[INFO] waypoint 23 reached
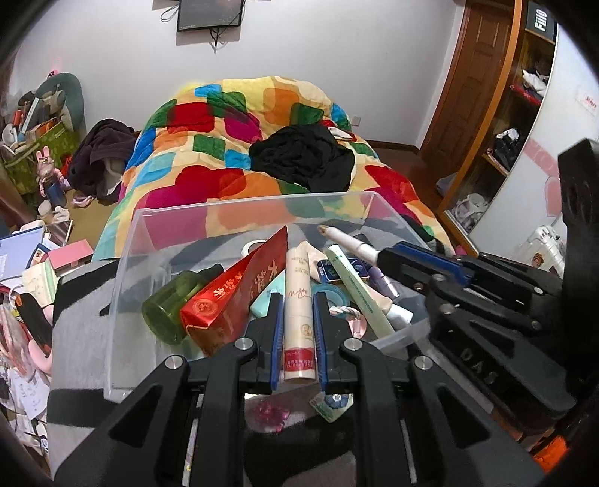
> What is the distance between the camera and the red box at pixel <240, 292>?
15.8 centimetres.
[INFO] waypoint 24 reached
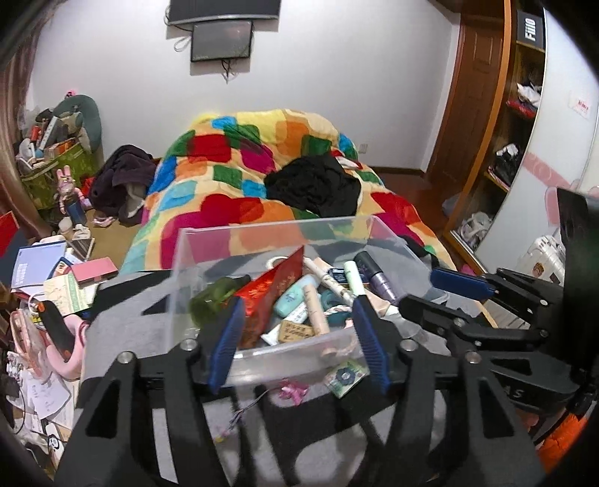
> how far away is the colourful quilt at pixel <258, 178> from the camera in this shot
76.5 centimetres.
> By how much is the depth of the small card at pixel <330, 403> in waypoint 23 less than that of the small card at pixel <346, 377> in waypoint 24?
4.4 centimetres.
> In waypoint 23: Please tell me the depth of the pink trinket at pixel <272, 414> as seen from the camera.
13.5 centimetres.
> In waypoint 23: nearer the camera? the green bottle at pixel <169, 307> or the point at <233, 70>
The green bottle at pixel <169, 307>.
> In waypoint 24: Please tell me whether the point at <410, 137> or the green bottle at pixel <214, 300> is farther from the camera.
The point at <410, 137>.
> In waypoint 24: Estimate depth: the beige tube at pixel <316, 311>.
22.4 centimetres.
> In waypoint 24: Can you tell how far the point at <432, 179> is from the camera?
216.5 centimetres.
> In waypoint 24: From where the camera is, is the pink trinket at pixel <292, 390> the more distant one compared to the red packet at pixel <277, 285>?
No.
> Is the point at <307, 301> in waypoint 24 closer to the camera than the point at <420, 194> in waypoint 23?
Yes.
